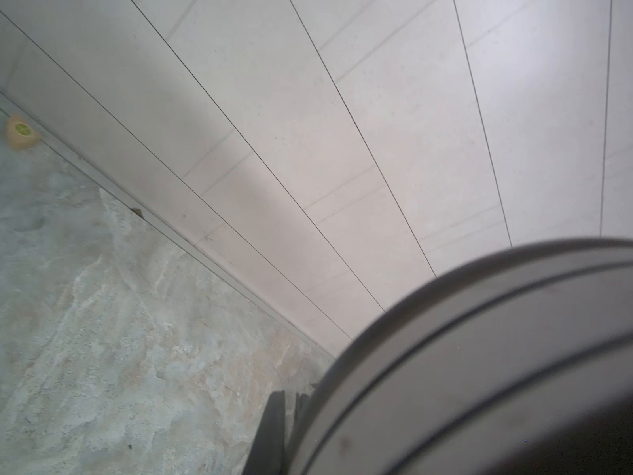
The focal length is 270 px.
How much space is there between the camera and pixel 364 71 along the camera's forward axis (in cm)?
33.4

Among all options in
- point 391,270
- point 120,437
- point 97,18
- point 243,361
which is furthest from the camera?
point 391,270

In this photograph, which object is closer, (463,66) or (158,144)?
(463,66)

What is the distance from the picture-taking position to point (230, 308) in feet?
1.55

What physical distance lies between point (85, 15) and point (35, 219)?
218 millimetres

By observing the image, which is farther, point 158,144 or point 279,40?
point 158,144

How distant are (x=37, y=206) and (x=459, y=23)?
50.5cm

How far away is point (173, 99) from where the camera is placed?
13.08 inches

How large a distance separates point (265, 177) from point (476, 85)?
0.29 m

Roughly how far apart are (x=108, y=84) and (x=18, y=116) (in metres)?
0.11

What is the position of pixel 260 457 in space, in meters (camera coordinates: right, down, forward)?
(-0.014, 0.051, 0.062)

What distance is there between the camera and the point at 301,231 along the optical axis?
484mm

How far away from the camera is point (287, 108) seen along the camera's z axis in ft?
1.16

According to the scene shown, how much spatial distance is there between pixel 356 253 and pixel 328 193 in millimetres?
144

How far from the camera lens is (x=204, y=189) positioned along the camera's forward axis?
1.361 ft

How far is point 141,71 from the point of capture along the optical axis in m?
0.31

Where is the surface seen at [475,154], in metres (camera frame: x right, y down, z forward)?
(0.221, -0.107, 0.411)

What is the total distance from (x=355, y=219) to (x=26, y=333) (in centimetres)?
44.4

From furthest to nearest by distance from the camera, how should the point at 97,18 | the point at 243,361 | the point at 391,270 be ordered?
the point at 391,270 > the point at 243,361 > the point at 97,18

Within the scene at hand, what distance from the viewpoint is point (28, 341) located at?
22.0 cm

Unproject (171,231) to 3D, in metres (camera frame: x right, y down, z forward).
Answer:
(-0.253, -0.009, 0.435)

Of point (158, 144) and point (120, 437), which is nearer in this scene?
point (120, 437)

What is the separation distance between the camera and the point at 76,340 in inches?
9.94
